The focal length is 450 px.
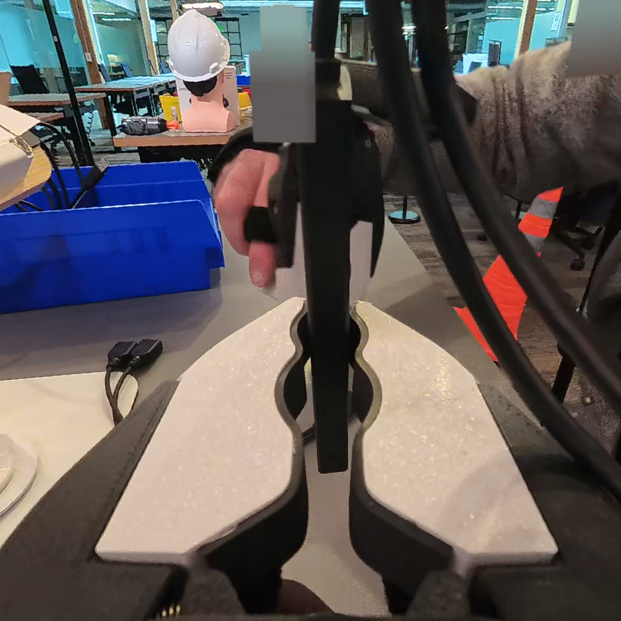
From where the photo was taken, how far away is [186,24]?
1656 mm

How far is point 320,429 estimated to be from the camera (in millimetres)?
127

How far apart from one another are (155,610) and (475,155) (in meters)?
0.082

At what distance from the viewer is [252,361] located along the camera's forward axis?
100 mm

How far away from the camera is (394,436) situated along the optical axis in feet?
0.259

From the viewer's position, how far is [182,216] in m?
0.462

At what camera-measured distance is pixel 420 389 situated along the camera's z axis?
0.090 m

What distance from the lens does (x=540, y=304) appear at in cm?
6.7

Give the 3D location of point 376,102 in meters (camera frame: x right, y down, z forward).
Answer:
(0.037, -0.111, 0.251)

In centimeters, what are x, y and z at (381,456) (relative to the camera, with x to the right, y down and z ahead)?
(1.3, 2.6, 7.5)

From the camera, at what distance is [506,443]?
3.02 inches

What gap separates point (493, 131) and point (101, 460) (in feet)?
1.476

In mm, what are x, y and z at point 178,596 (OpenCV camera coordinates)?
(-18, 39, 59)

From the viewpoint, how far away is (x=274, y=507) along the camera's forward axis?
0.220 feet

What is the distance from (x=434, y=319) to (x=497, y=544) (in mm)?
392
